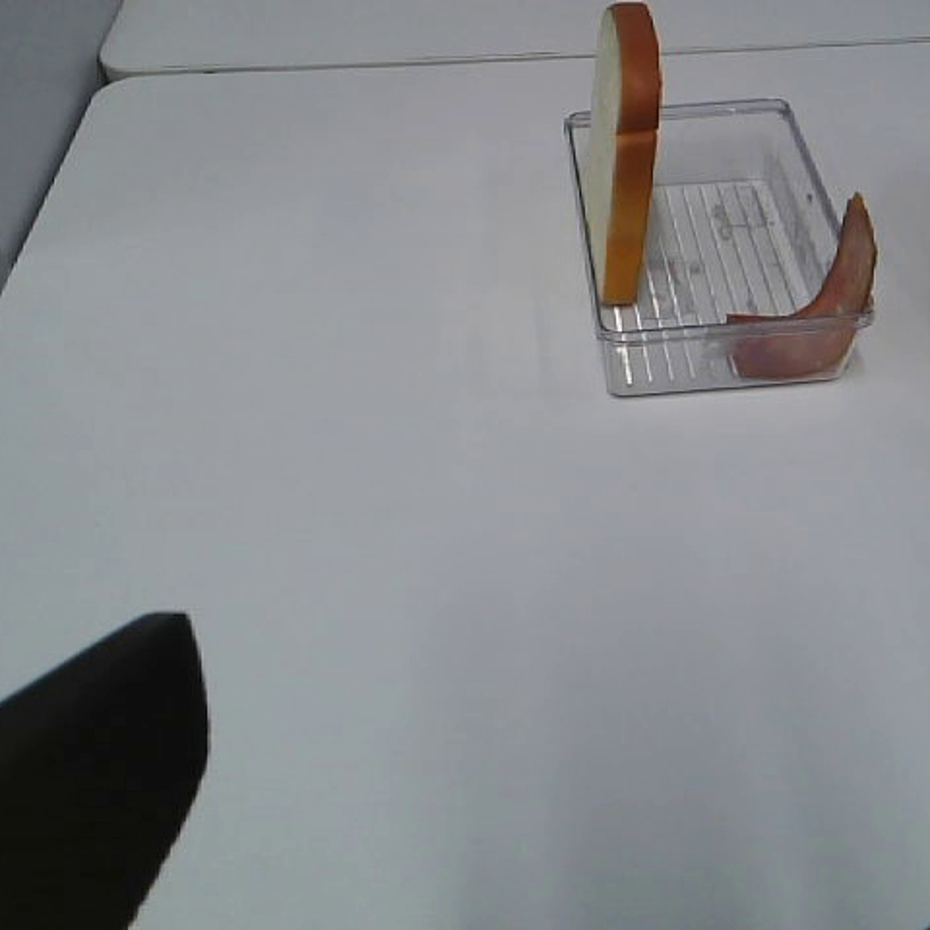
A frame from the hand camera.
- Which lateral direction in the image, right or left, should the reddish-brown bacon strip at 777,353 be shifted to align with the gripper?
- Left
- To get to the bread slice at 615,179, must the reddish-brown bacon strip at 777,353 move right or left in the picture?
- Left
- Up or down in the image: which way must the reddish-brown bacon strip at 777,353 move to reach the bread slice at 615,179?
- Up
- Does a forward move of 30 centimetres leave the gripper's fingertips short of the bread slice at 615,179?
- Yes
